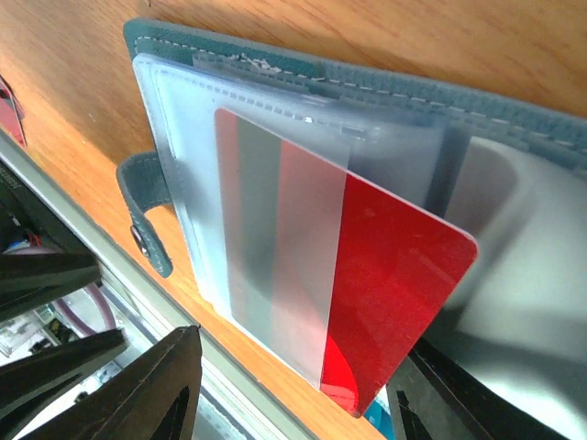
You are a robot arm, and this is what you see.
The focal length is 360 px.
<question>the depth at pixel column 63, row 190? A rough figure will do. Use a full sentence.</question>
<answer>Seen from the camera, pixel column 63, row 190 lies at a depth of 226 mm.</answer>
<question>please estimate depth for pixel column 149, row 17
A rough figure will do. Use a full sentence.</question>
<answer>The distance between the camera and pixel column 149, row 17 comes out to 91 mm.</answer>
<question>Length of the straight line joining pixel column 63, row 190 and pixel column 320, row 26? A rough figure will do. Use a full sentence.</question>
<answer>The direct distance between pixel column 63, row 190 and pixel column 320, row 26 works out to 221 mm.</answer>
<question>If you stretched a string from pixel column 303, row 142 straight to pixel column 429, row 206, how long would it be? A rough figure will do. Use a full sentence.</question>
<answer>In the real scene, pixel column 303, row 142 and pixel column 429, row 206 are separated by 24 mm, point to point.</answer>
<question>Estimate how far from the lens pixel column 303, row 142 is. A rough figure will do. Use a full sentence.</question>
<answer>Seen from the camera, pixel column 303, row 142 lies at a depth of 64 mm.</answer>
